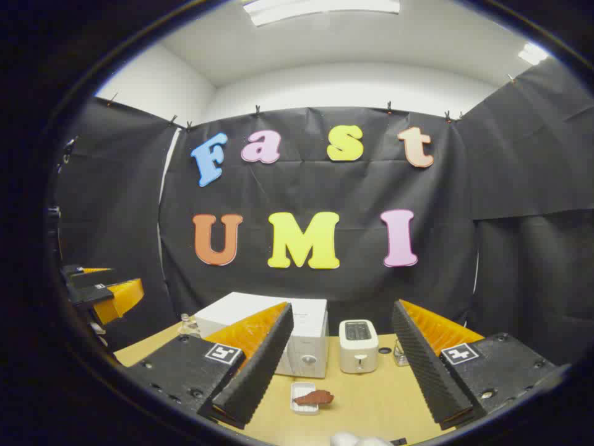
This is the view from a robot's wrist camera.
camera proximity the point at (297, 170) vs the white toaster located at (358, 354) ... the white toaster located at (358, 354)
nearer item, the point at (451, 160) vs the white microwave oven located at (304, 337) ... the white microwave oven located at (304, 337)
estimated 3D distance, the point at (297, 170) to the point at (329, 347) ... 96.5 cm
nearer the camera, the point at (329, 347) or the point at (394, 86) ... the point at (329, 347)
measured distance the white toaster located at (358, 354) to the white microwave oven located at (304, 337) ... 19.2 cm
